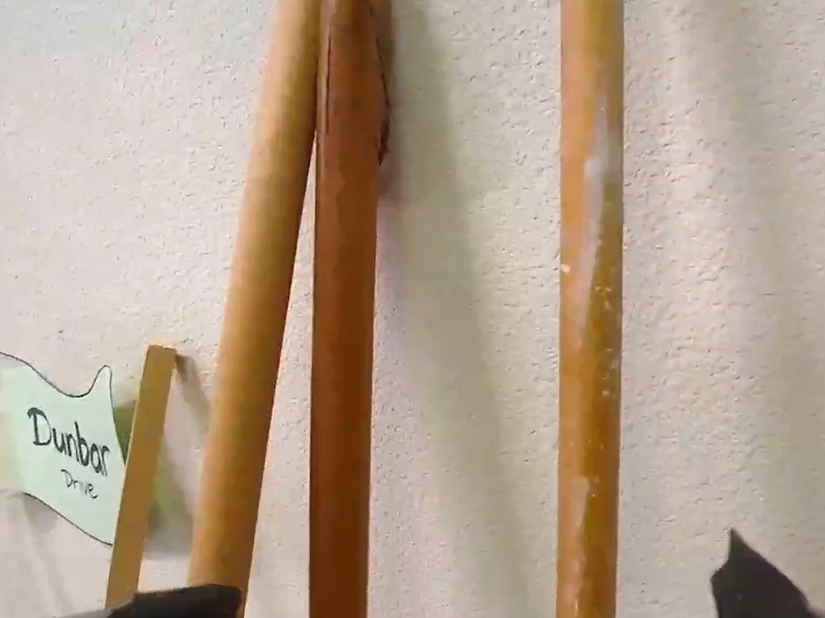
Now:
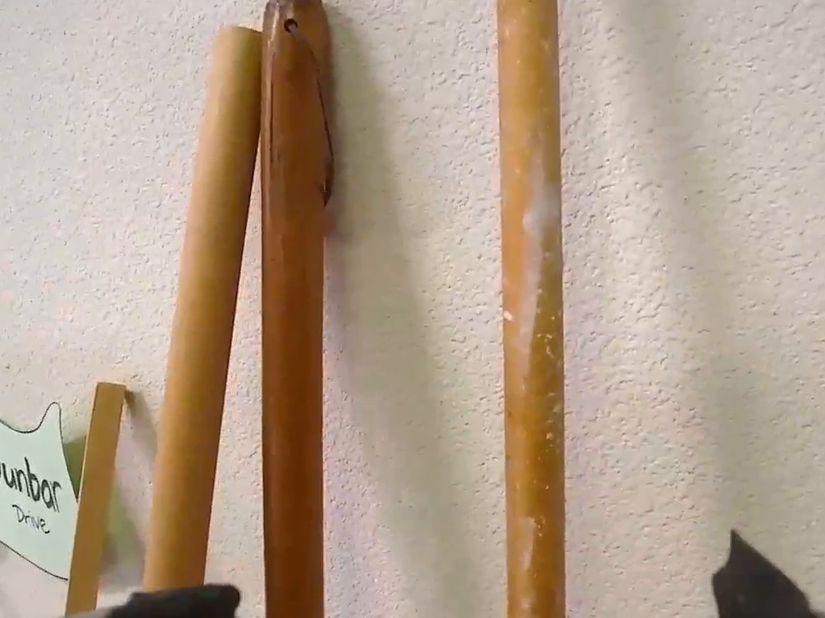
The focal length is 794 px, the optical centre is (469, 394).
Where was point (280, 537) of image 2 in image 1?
[326, 505]
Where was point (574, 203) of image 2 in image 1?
[635, 161]
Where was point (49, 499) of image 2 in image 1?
[98, 463]
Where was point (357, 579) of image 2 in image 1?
[403, 548]
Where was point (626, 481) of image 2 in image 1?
[683, 451]
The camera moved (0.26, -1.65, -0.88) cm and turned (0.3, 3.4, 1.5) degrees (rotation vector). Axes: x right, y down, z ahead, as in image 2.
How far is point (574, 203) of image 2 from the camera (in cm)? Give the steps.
Same point in image 1: (635, 161)
Lens distortion: small
With the camera's turn undone = (635, 161) rotated by (-0.3, -3.4, -1.5) degrees = (580, 164)
Disparity in y = 164 − 203 = -39 px
Pixels from centre = 164 − 394 = -230 px
Depth = (focal length × move down − pixels from centre × move ahead) / disparity = (794 × (-1.65) − (-230) × (-0.88)) / (-39) = (-1310.1 − 202.4) / (-39) = -1512.5 / (-39) = 38.8 cm
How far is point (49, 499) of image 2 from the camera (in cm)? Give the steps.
Same point in image 1: (98, 463)
Lens distortion: too large to triangulate
Depth by eye ≈ 60.8 cm
